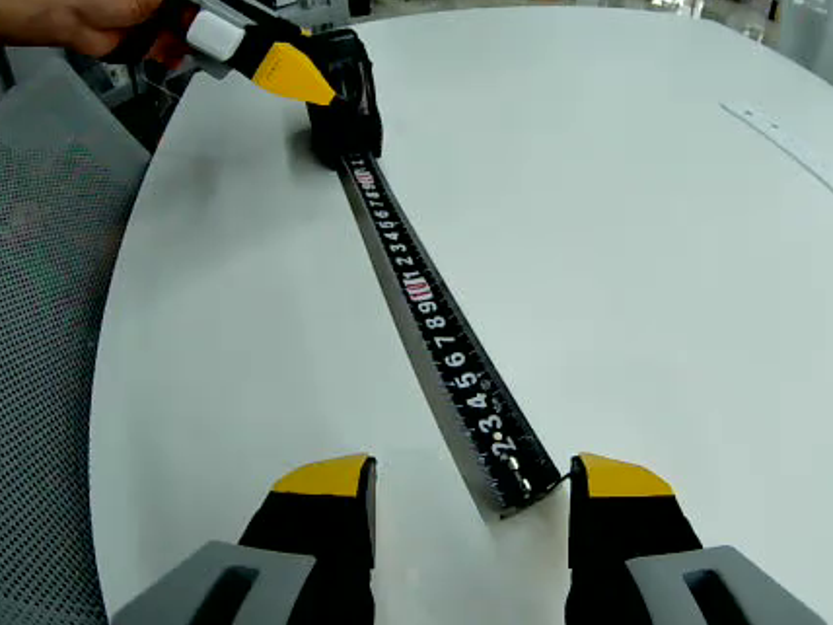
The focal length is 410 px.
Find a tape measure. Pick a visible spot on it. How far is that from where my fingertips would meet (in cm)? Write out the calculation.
Where the fingertips would meet: pixel (488, 442), depth ≈ 12.5 cm
Tape measure: pixel (518, 470), depth ≈ 12.4 cm
Forward = object depth - fingertip depth = 12.4 - 12.5 = -0.1 cm
Right of the fingertips ≈ 1.0 cm
Down from the fingertips ≈ 1.0 cm
Total distance = √(forward² + right² + down²) = √((-0.1)² + 1.0² + 1.0²) = 1.4 cm
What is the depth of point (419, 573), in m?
0.108
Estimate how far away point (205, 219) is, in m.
0.230
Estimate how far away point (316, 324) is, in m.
0.179
